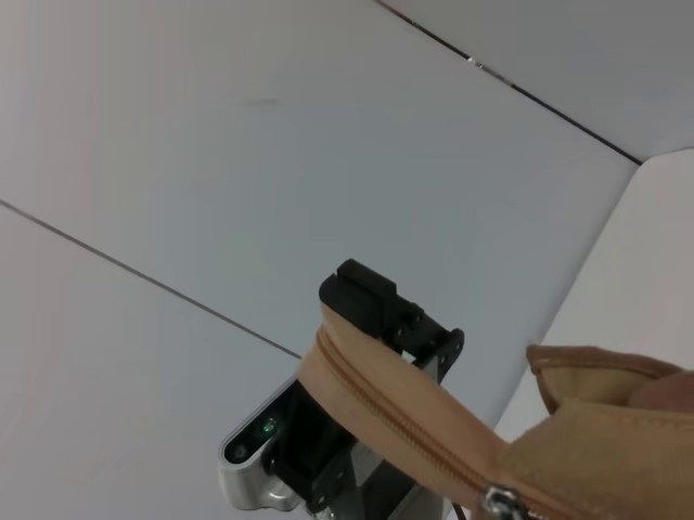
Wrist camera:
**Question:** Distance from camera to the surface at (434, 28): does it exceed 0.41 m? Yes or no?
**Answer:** yes

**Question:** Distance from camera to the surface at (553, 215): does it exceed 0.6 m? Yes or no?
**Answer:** yes

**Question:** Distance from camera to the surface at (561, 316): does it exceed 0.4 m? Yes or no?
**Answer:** yes

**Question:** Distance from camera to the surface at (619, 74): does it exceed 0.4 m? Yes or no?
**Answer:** yes

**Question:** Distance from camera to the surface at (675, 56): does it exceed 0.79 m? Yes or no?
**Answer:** no

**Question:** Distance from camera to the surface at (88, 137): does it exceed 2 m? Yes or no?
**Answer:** no

